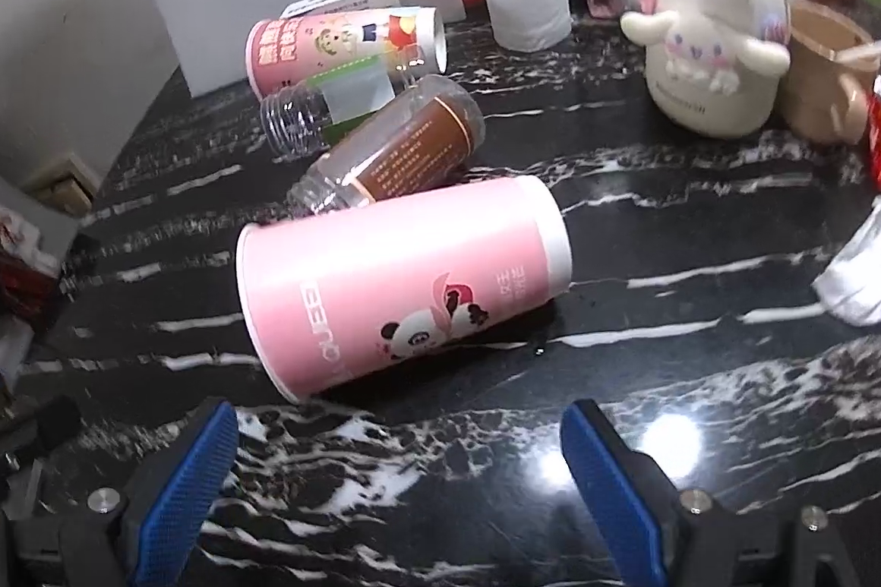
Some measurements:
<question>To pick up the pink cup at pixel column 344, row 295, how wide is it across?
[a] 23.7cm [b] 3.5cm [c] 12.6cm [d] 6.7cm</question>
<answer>[d] 6.7cm</answer>
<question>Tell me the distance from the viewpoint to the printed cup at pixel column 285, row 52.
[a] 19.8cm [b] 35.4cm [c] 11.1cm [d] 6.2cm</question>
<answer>[b] 35.4cm</answer>
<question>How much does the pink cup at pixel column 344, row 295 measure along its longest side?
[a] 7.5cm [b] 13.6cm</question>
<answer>[b] 13.6cm</answer>
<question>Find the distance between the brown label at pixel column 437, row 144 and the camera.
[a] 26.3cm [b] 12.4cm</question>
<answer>[a] 26.3cm</answer>
